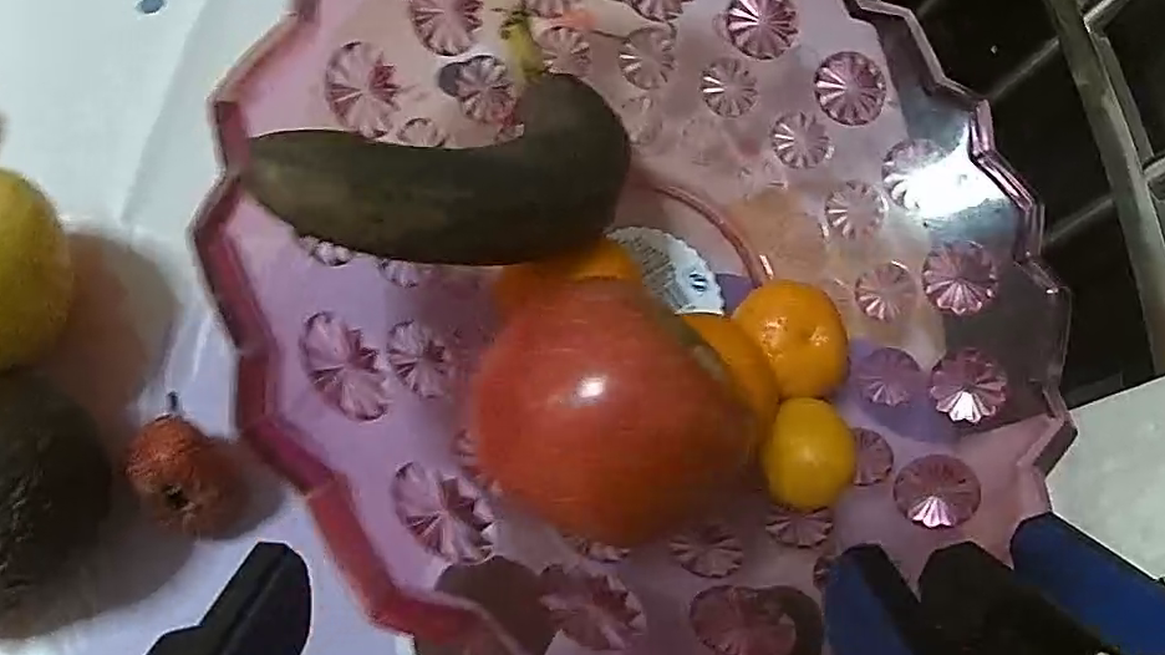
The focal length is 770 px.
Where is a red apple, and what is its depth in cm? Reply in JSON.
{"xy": [608, 420], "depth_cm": 15.7}
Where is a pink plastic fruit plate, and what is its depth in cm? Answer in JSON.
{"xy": [962, 208], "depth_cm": 25.9}
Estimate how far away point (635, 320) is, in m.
0.16
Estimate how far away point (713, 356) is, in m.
0.17
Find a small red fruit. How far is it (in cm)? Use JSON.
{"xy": [181, 472], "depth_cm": 17.9}
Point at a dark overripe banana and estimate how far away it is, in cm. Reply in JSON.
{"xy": [439, 189], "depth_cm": 16.4}
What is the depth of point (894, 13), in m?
0.26
